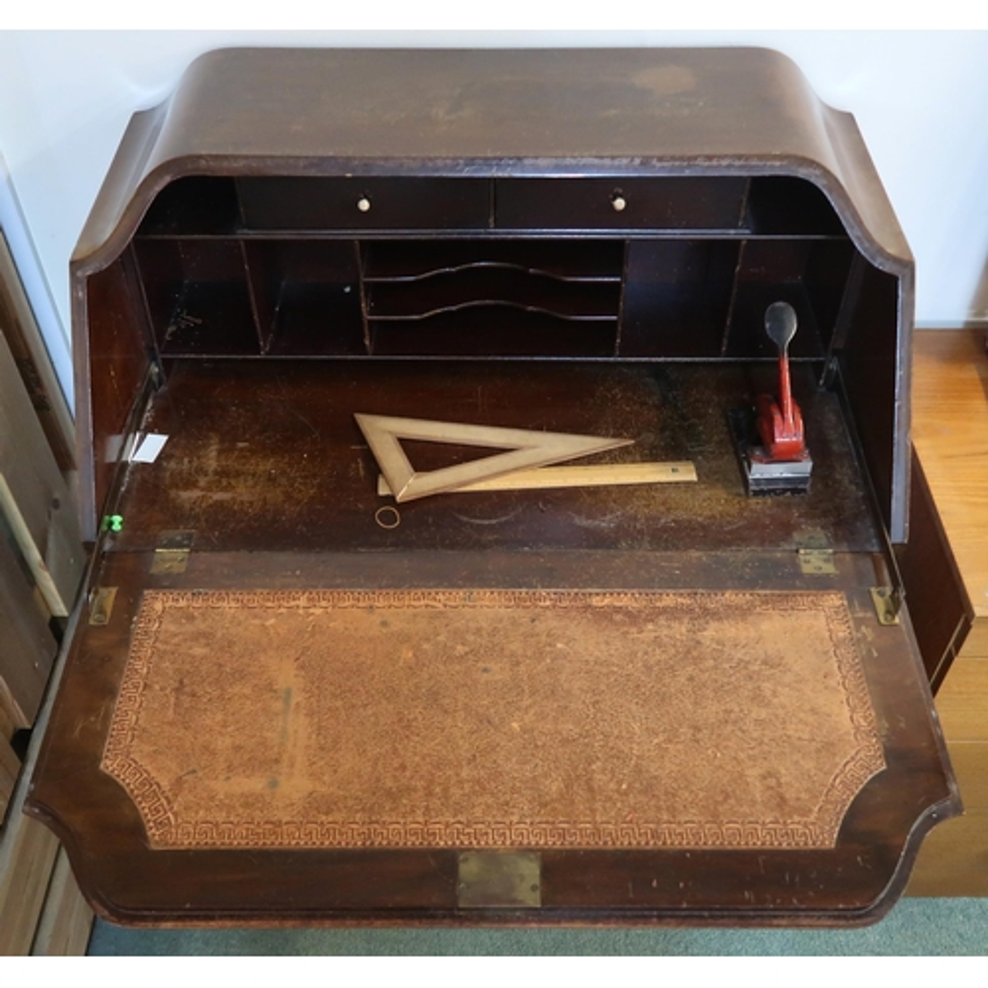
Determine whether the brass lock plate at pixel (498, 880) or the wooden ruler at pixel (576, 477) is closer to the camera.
brass lock plate
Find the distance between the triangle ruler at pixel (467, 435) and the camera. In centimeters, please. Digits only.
154.3
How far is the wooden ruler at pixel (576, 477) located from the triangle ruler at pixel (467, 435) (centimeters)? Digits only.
11.7
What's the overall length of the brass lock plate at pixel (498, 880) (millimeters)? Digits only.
67
